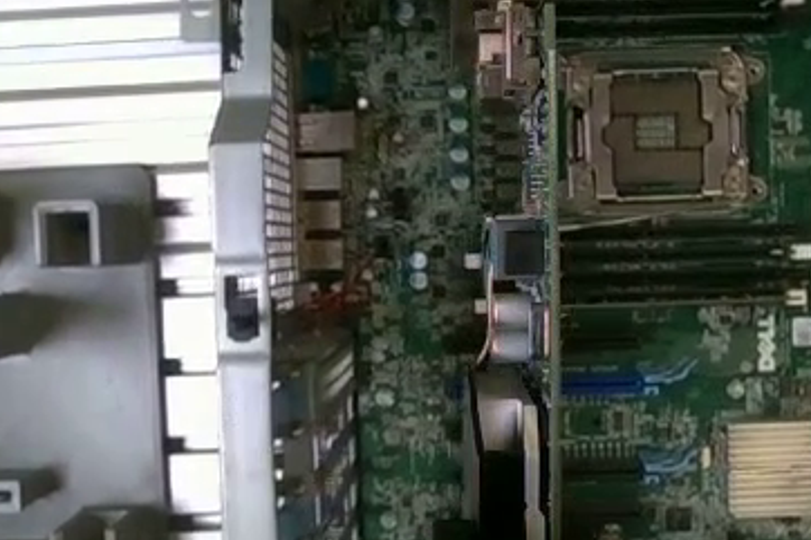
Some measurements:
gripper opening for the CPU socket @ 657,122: 8 centimetres
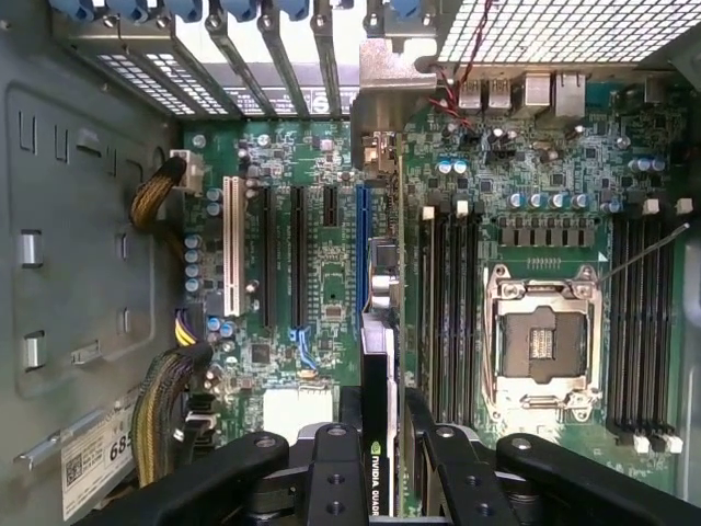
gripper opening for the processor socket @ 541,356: 8 centimetres
